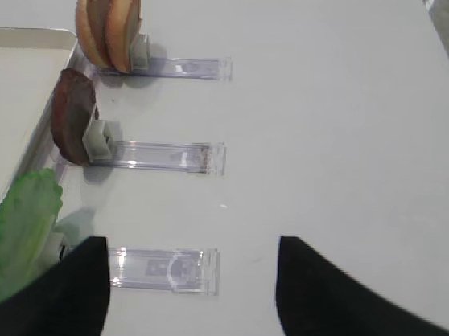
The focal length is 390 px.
What's the distance between the gripper's fingertips and the lettuce near (x=24, y=229)? Tell me briefly.
203 millimeters, roughly.
